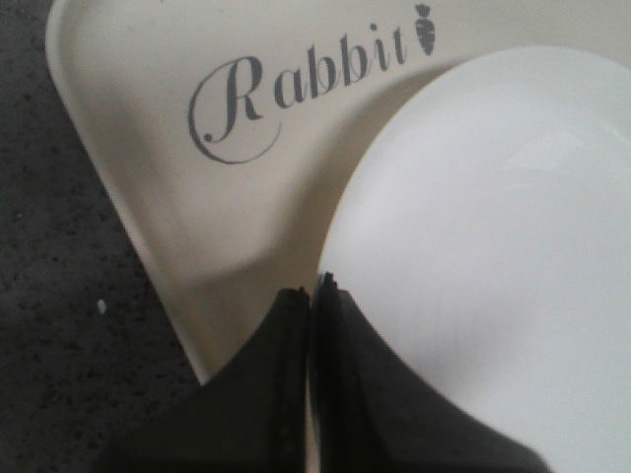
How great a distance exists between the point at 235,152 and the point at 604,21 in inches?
7.02

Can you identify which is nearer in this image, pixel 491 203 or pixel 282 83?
pixel 282 83

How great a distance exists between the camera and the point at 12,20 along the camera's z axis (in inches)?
5.51

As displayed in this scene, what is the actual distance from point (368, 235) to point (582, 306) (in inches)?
3.68

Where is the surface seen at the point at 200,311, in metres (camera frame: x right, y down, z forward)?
(-0.033, 0.027, 0.136)

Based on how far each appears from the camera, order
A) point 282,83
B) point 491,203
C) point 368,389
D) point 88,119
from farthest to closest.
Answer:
1. point 491,203
2. point 282,83
3. point 88,119
4. point 368,389

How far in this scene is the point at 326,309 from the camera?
0.116 meters

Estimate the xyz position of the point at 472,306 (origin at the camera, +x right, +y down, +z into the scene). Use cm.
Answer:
(5.6, 3.3, 17.3)

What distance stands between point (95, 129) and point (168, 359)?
66 millimetres

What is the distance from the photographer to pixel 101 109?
0.138 m

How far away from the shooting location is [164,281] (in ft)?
0.428

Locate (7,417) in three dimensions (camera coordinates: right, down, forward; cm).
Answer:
(-7.7, 5.1, 12.2)

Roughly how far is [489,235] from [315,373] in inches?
3.71

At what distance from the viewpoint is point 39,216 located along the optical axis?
0.133 meters

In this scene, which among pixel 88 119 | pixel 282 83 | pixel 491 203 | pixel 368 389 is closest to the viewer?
pixel 368 389

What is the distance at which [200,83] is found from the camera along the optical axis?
151 mm

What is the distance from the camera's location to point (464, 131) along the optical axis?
6.86 inches

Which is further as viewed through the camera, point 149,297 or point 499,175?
point 499,175

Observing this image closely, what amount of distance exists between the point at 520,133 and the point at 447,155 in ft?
0.108

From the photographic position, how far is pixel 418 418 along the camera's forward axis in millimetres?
68

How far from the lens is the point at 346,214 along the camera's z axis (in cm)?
15.8

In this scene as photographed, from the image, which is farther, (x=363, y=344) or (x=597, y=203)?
(x=597, y=203)

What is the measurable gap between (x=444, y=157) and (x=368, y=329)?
9.1cm
